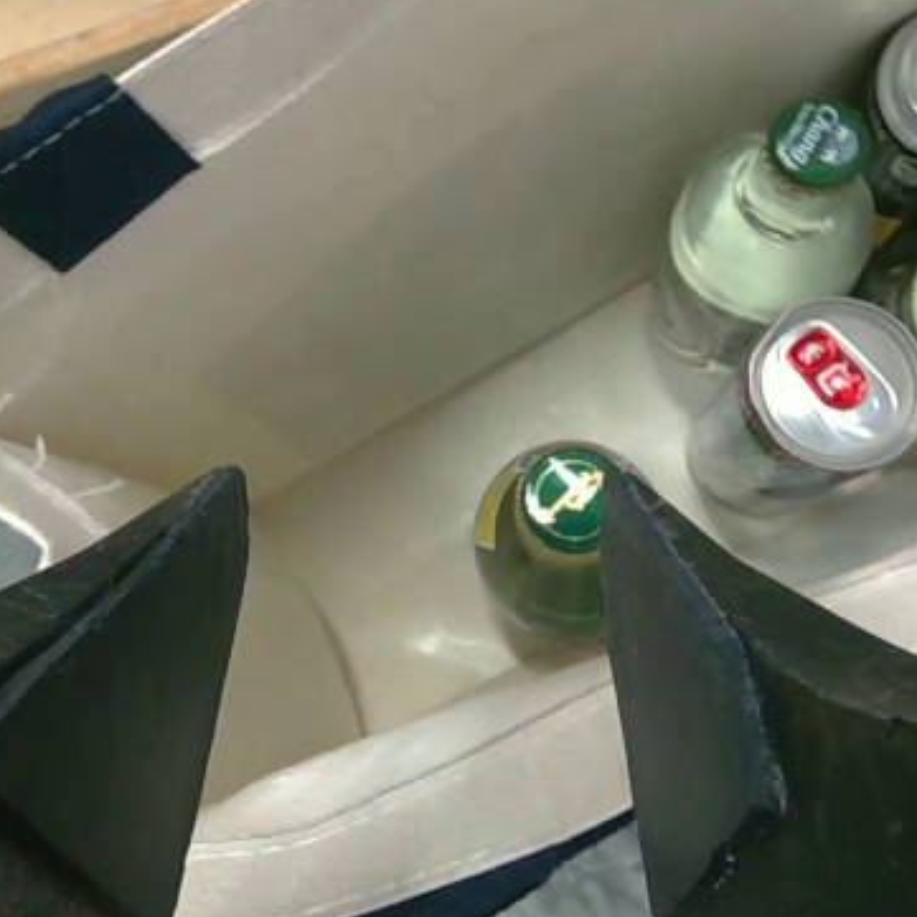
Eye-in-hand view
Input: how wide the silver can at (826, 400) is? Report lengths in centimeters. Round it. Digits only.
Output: 5
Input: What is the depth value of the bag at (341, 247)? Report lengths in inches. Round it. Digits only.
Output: 11
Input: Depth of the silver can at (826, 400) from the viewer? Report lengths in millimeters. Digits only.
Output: 287
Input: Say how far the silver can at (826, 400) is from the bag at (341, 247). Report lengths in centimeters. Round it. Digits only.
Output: 14
